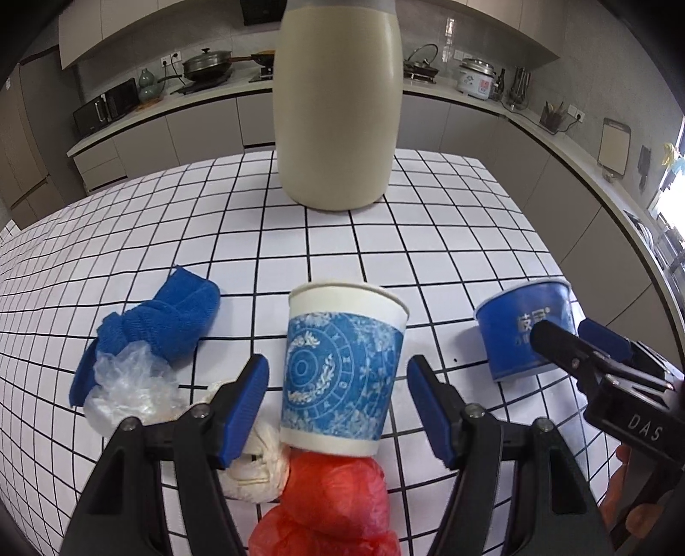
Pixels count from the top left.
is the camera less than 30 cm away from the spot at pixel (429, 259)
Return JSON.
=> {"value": true}
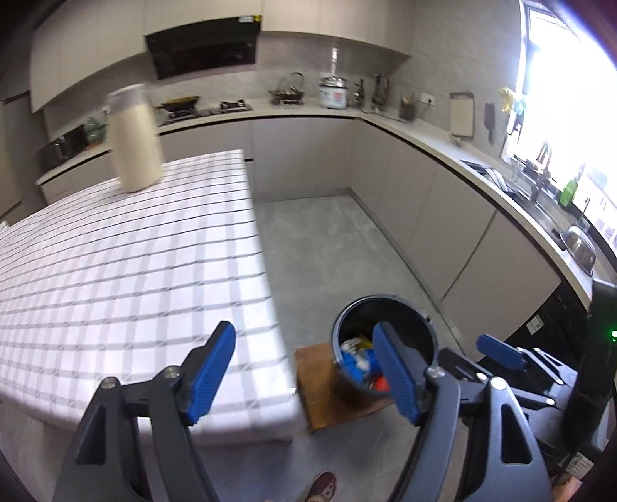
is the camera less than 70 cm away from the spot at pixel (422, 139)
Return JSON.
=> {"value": false}
